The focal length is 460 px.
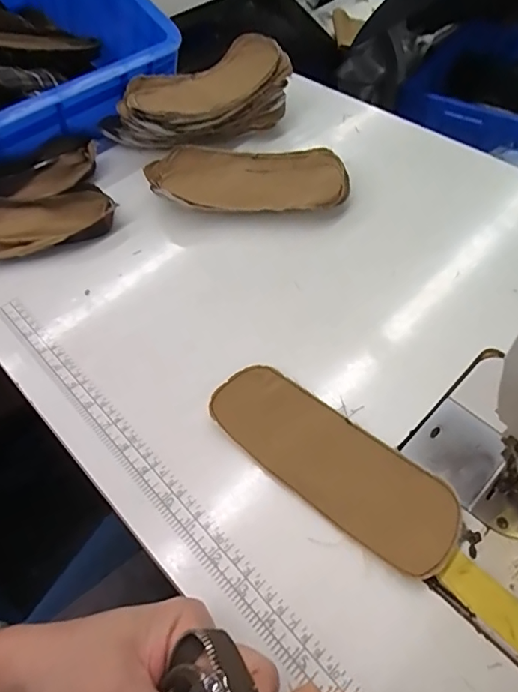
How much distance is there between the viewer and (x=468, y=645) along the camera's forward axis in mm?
267

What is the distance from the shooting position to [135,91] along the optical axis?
1.736 ft

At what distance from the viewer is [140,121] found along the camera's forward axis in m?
0.504

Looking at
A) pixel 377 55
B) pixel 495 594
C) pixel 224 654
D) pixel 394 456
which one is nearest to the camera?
pixel 224 654

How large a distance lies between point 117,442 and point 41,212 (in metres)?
0.283

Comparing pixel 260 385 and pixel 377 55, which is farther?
pixel 377 55

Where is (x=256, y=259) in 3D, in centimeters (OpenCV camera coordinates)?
(-0.2, -8.1, 43.8)

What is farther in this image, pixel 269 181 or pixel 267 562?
pixel 269 181

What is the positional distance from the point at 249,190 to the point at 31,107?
0.828 feet

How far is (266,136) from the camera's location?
57.5 cm

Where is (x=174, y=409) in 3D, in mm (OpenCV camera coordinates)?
(-65, 49, 362)

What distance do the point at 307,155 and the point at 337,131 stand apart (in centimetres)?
10.4

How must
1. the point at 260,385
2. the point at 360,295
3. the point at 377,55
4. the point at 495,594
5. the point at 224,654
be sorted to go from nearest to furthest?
the point at 224,654
the point at 495,594
the point at 260,385
the point at 360,295
the point at 377,55

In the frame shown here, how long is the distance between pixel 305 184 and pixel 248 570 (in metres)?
0.370

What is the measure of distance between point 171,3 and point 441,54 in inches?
30.48

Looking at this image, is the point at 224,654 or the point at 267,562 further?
the point at 267,562

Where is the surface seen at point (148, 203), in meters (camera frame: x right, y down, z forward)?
(-0.121, -0.156, 0.511)

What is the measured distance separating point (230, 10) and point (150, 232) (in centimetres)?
70.9

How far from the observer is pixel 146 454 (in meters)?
0.348

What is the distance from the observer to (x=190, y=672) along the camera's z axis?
0.697ft

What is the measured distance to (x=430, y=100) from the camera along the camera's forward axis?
111.2 centimetres

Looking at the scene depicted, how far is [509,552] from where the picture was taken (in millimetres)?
292

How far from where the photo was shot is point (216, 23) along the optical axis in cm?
93.2
